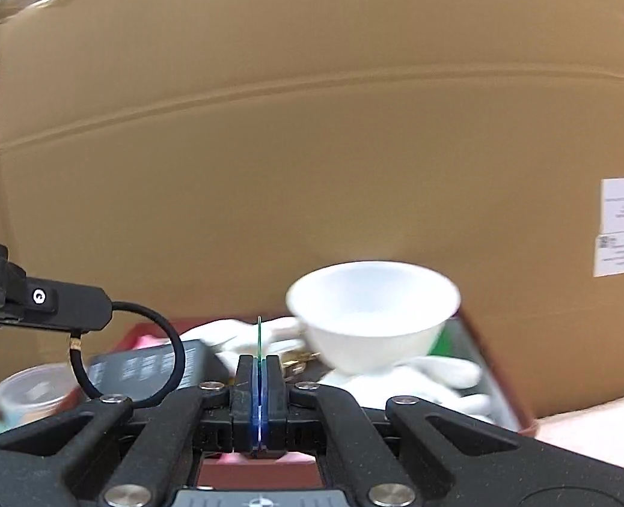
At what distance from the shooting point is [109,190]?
0.36 meters

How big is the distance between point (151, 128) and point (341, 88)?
0.522 feet

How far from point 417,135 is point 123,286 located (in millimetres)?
285

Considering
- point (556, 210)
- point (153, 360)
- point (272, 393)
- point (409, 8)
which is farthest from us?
point (556, 210)

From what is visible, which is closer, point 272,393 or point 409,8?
point 272,393

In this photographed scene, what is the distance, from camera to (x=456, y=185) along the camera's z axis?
35.0 centimetres

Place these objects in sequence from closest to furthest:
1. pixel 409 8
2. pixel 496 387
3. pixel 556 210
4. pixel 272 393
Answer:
pixel 272 393 < pixel 496 387 < pixel 409 8 < pixel 556 210

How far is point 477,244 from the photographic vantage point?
361 mm

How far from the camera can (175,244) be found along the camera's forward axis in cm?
36.9

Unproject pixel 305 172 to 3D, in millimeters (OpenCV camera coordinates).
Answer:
(-5, -64, 352)

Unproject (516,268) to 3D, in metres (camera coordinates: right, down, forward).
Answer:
(0.179, 0.013, 0.365)

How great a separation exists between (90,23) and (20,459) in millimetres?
393

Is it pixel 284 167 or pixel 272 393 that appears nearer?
pixel 272 393

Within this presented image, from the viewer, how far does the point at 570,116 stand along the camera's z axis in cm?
33.1

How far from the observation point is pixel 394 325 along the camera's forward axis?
34.9cm

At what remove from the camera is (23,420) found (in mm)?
293

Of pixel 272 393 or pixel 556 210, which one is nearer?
pixel 272 393

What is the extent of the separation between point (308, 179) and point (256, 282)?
0.10 meters

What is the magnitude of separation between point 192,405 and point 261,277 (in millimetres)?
286

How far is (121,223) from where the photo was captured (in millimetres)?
367

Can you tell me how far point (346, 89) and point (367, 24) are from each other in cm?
5.7

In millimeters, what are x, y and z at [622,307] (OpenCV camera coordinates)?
(314, 52, 371)

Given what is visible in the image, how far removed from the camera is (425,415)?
8.6 cm
